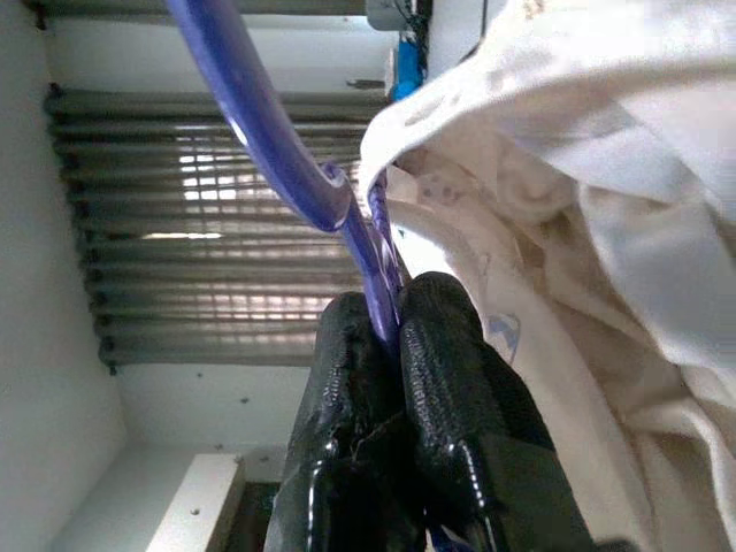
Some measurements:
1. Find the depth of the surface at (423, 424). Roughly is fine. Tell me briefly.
Estimated at 0.06 meters.
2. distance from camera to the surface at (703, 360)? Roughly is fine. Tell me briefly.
0.12 meters or so.
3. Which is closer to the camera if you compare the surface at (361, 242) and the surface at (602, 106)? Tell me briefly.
Going with the surface at (361, 242).
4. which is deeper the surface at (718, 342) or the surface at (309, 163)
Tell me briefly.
The surface at (718, 342) is the farther one.
